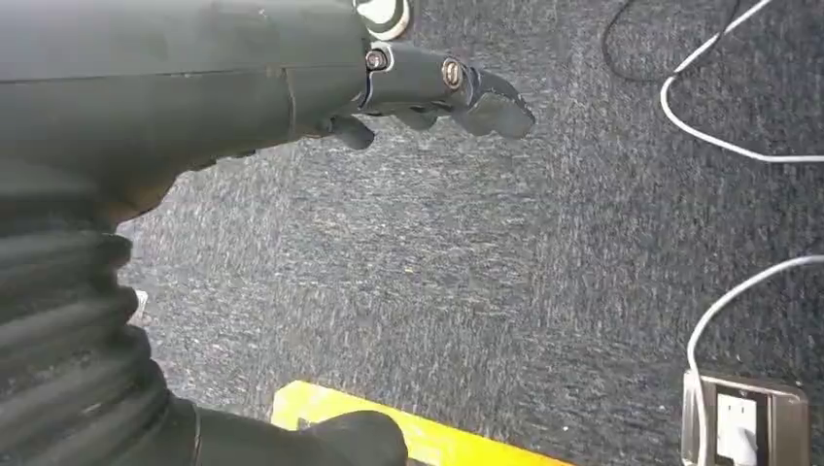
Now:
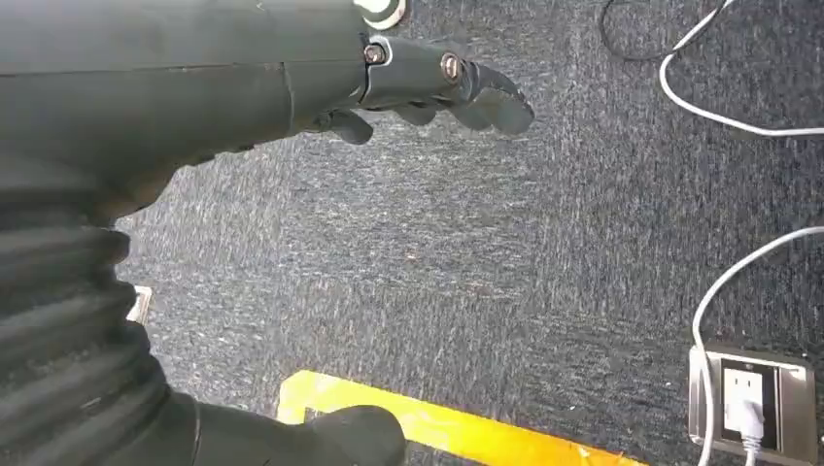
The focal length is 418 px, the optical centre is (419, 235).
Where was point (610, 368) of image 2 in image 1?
[604, 389]
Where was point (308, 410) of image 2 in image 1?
[301, 420]
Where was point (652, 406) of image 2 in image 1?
[645, 429]
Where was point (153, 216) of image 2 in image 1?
[150, 220]
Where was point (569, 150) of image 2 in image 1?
[569, 169]
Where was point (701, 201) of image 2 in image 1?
[698, 225]
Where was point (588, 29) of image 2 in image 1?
[590, 48]
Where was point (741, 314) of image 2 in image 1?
[736, 339]
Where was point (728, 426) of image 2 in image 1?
[721, 452]
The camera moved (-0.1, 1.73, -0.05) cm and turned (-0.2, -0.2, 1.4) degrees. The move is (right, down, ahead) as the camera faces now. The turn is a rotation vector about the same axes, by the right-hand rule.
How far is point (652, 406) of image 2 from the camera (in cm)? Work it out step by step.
Same point in image 1: (645, 429)
Lens distortion: small
Without the rotation = (645, 429) rotated by (0.2, 0.2, -1.4) degrees = (651, 422)
Disparity in y = 422 - 406 = 16 px
Pixels from centre = 422 - 235 = 187 px
Depth = (focal length * move down - pixels from centre * move ahead) / disparity = (418 * 1.73 - 187 * (-0.05)) / 16 = (723.14 - (-9.35)) / 16 = 732.49 / 16 = 45.8 cm
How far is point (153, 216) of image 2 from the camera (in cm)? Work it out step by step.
Same point in image 1: (150, 220)
Lens distortion: small
Without the rotation = (150, 220) rotated by (0.2, 0.2, -1.4) degrees = (152, 225)
Disparity in y = 225 - 216 = 9 px, too small to triangulate
Depth by eye ~ 87.1 cm
